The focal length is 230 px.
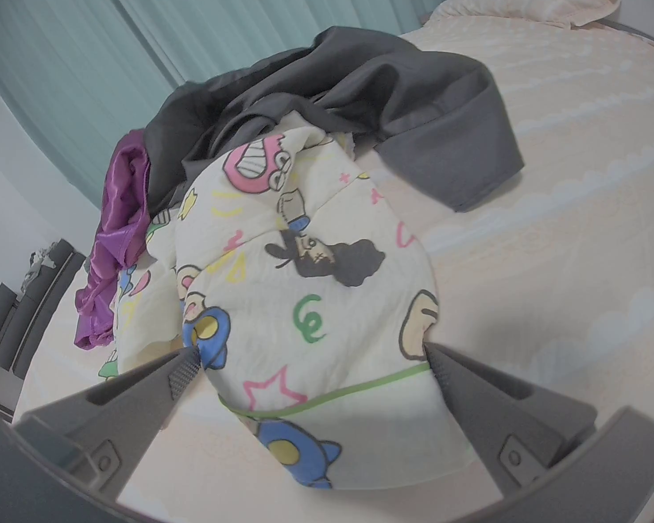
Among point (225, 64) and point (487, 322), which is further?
point (225, 64)

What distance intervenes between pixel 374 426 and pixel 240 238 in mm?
96

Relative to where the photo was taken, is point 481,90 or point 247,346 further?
point 481,90

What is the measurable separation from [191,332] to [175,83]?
1560 mm

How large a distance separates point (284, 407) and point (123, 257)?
0.17 metres

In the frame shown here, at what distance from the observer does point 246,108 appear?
0.484ft

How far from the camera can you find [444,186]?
0.12 meters

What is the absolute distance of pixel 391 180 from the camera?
0.15 m

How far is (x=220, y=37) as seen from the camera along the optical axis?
77.8 centimetres

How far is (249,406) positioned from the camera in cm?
7.6

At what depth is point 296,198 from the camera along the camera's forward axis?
0.474 ft

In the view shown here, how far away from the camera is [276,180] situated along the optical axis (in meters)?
0.12

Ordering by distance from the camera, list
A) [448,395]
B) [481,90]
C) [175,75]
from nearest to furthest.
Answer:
[448,395] → [481,90] → [175,75]

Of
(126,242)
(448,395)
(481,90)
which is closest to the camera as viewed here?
(448,395)

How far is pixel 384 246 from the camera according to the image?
0.396ft

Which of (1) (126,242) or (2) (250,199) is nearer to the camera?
(2) (250,199)

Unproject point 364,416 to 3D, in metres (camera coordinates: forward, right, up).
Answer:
(0.077, 0.015, -0.057)

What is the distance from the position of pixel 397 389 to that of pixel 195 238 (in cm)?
11.3

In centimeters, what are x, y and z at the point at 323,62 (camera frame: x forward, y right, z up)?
(13.6, 0.1, 14.9)

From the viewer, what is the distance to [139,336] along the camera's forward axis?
0.10m

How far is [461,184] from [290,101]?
5.05 inches

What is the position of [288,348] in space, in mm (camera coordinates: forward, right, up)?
(84, -14, -33)

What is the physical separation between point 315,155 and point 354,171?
1.15 inches
